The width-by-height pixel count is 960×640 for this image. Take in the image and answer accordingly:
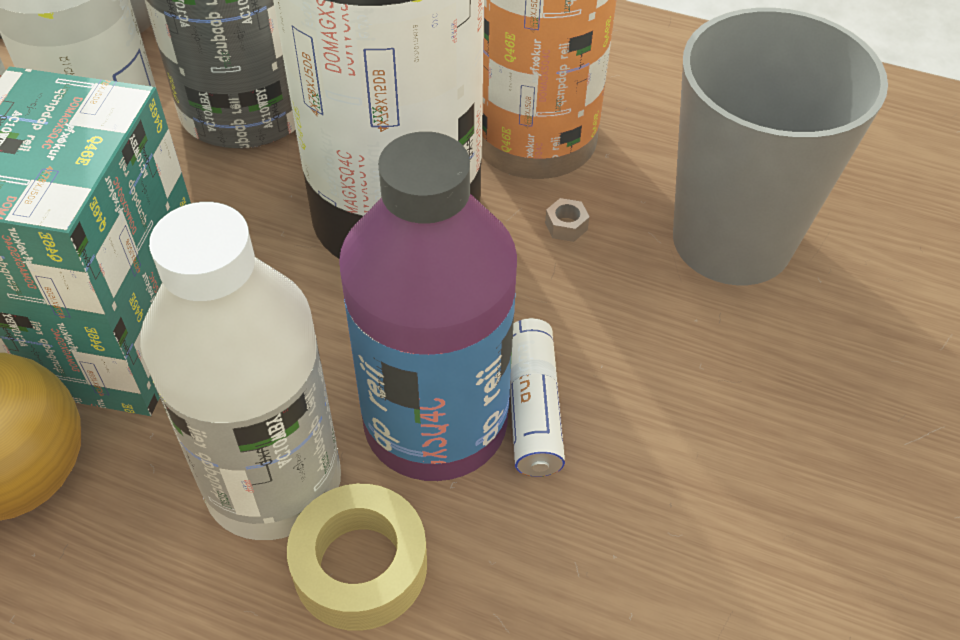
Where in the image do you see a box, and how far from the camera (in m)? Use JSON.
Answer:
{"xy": [83, 229], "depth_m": 0.370}

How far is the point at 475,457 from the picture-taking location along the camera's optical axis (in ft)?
1.417

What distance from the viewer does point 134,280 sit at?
0.417 m

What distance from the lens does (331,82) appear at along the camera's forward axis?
16.47 inches

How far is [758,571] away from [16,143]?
1.094 feet

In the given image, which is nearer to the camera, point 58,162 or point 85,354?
point 58,162

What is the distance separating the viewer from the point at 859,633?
39.8 centimetres

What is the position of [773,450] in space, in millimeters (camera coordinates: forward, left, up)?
(448, -128, -57)

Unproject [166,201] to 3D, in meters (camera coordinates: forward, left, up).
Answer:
(0.434, 0.133, 0.050)

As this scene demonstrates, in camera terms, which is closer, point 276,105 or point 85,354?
point 85,354

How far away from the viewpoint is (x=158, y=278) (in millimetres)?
439

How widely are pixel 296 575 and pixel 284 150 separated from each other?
0.846 feet

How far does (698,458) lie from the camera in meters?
0.445

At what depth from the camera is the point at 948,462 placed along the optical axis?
445mm

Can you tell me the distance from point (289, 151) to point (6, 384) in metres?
0.218

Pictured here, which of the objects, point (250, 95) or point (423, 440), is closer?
point (423, 440)

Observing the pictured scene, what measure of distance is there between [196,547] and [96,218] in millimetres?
138

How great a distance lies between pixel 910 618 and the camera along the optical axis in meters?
0.402
